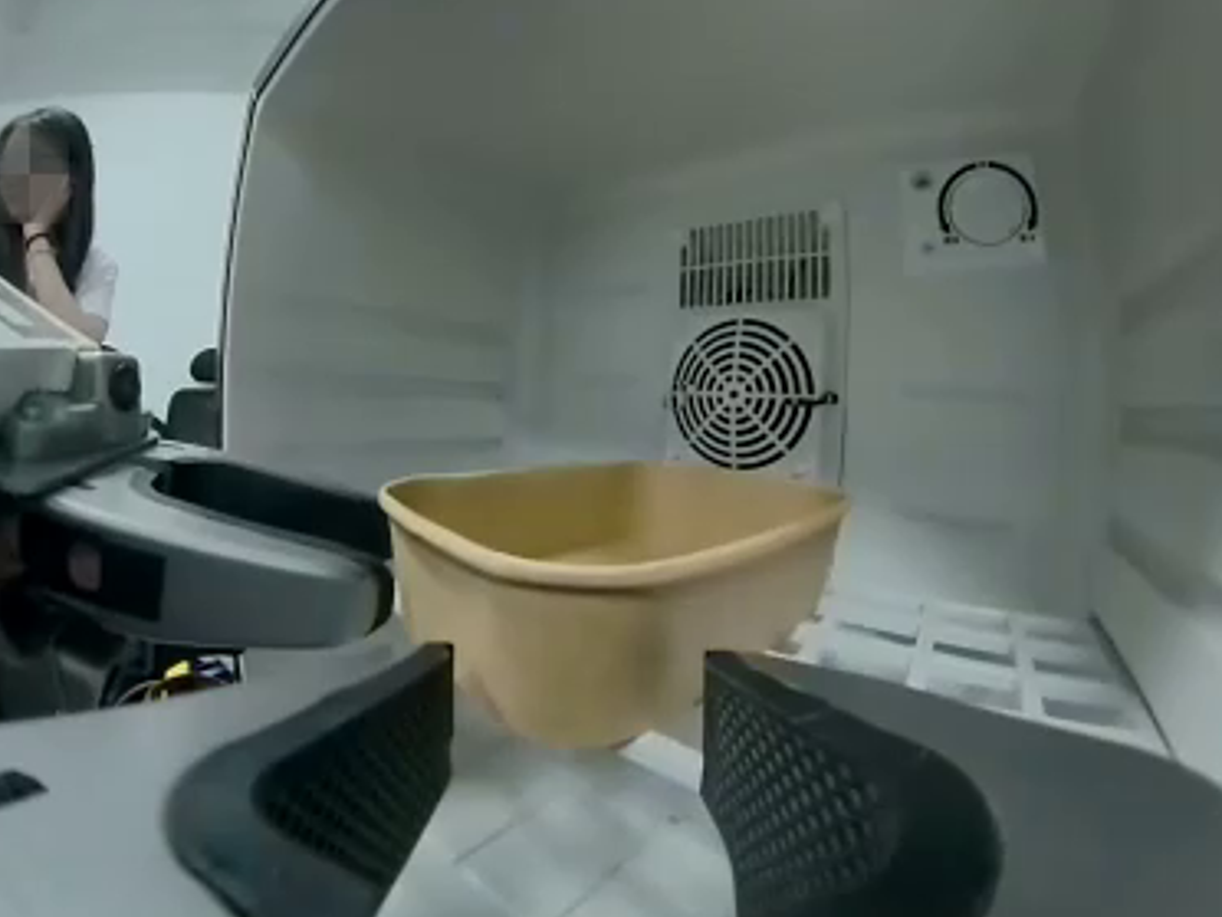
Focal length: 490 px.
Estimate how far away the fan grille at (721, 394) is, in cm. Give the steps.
Real size: about 8.0 cm
Edge pixels: (671, 394), (816, 394)
Size in the image = 816 - 671 = 145 px
Depth = focal length * real size / size in the image = 490 * 8.0 / 145 = 27.0 cm
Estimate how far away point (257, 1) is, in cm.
182.2
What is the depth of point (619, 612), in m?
0.095
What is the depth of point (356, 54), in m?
0.180
